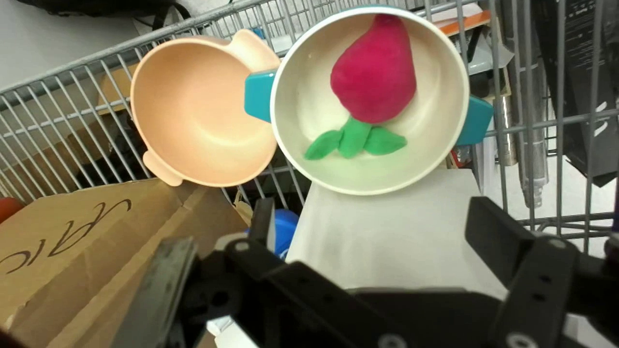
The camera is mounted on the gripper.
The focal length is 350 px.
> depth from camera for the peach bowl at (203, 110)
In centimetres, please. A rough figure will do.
32cm.
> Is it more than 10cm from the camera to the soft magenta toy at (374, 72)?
Yes.
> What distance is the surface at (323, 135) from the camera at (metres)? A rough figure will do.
0.27m.
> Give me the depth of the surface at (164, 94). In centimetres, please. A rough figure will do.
29cm.
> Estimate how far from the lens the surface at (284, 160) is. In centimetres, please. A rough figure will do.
35cm.
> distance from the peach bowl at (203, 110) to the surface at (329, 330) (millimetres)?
279mm.
